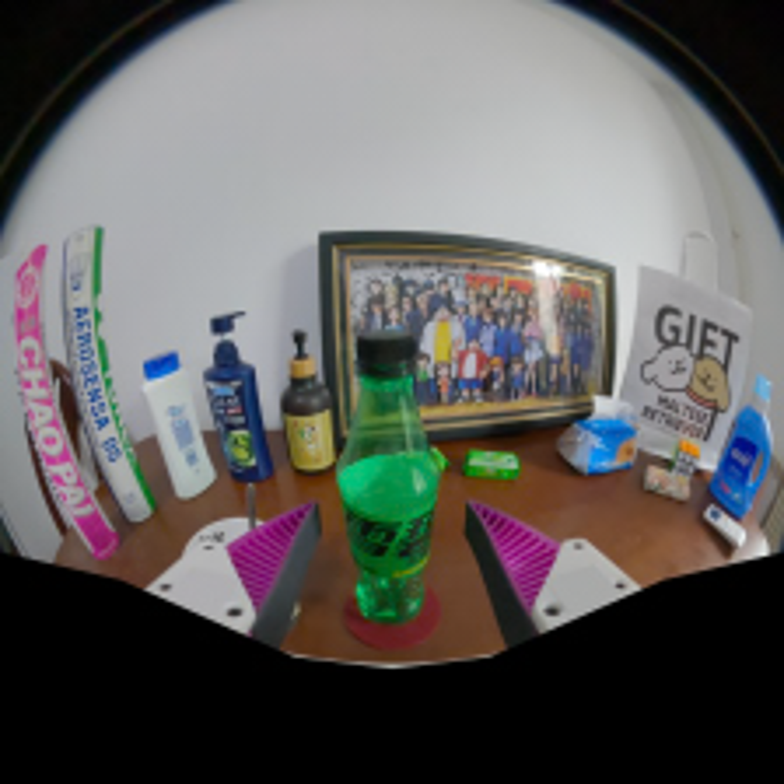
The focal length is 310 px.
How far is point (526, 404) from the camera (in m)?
0.551
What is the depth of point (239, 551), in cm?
9.4
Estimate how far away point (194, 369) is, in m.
0.510
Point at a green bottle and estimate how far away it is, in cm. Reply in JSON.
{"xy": [386, 470], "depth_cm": 14.8}
